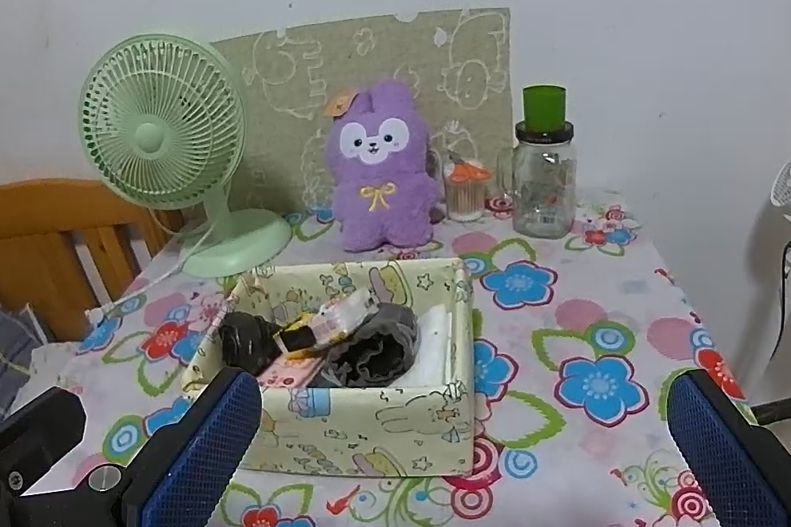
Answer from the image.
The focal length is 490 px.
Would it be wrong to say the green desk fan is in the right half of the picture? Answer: yes
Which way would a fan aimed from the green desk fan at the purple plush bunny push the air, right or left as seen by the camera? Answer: right
